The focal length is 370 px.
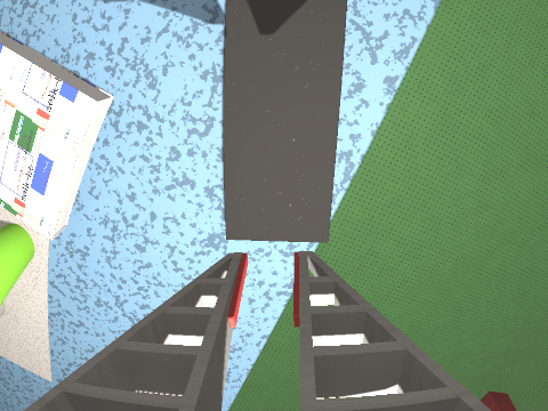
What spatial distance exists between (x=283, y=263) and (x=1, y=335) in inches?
19.16

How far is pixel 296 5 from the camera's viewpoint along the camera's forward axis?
261mm

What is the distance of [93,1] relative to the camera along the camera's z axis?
0.291m

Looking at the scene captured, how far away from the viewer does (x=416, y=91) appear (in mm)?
1005

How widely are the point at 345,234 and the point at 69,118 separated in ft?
3.295

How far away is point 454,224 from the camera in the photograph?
46.08 inches

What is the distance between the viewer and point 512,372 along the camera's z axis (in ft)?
4.907

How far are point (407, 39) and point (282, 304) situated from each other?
30.8 centimetres

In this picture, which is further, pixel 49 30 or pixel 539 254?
pixel 539 254

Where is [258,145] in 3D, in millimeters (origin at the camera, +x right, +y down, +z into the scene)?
(-13, -50, 307)

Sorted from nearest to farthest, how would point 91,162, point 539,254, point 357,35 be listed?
point 357,35, point 91,162, point 539,254

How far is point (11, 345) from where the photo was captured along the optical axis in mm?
479

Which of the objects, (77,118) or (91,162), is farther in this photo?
(91,162)

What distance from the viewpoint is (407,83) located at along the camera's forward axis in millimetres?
997

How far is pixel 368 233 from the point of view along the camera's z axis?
1193 millimetres

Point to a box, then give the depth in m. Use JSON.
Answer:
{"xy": [281, 117], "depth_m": 0.297}

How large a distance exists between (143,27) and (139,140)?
108 millimetres

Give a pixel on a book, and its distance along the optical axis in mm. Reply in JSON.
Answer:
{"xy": [16, 121], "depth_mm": 303}

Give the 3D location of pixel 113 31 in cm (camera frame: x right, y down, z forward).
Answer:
(-15.4, -16.2, 30.3)
